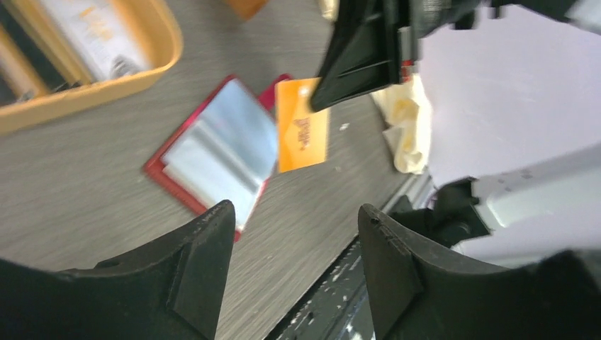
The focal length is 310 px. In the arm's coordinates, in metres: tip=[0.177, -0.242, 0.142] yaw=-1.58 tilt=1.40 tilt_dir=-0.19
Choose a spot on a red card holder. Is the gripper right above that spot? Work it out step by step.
Red card holder: at (155, 166)
Where the gripper would land: (163, 247)
Error right in the image: about -0.021 m
Error up in the image: about 0.062 m
Image right, in the arm's axes = (cos(yaw), sin(yaw)) = (cos(-1.58), sin(-1.58)) = (-0.009, -1.000)
Image up, in the arm's axes = (-sin(yaw), cos(yaw)) = (1.000, -0.009)
Move = error right * image right + error up * image up = -0.021 * (-0.009, -1.000) + 0.062 * (1.000, -0.009) = (0.062, 0.020) m
Target = tip + move = (0.177, -0.242) + (0.062, 0.020) = (0.239, -0.222) m
Distance to move = sqrt(0.062^2 + 0.020^2) = 0.065 m
Lined up (within 0.02 m)? 0.065 >= 0.02, so no
